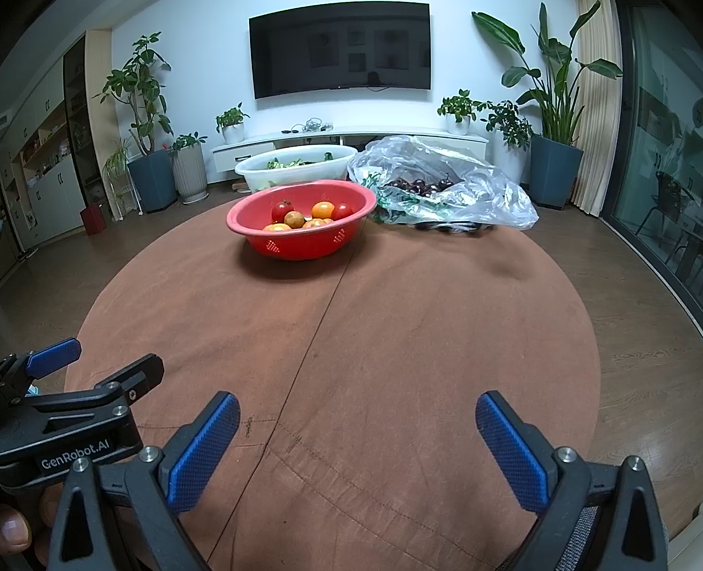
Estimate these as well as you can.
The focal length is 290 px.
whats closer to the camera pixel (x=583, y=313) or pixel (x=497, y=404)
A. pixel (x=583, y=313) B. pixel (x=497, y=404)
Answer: B
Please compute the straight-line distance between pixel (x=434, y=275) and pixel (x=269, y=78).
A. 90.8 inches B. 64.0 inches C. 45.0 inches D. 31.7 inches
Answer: A
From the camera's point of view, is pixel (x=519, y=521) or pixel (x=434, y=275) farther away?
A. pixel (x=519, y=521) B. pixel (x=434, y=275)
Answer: B
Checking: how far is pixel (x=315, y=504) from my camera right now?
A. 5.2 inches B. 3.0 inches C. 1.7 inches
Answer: A
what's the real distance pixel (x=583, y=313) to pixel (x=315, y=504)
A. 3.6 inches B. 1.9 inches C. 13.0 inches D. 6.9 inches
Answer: C
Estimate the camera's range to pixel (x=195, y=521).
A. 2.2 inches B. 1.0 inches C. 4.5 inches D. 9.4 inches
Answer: C
